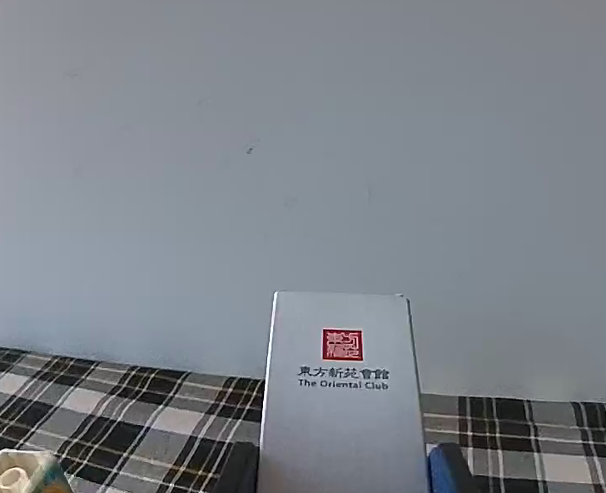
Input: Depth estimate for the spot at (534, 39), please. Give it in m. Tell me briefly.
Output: About 0.218 meters from the camera.
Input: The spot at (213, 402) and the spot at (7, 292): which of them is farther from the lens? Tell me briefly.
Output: The spot at (7, 292) lies farther out.
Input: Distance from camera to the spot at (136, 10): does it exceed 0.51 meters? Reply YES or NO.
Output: NO
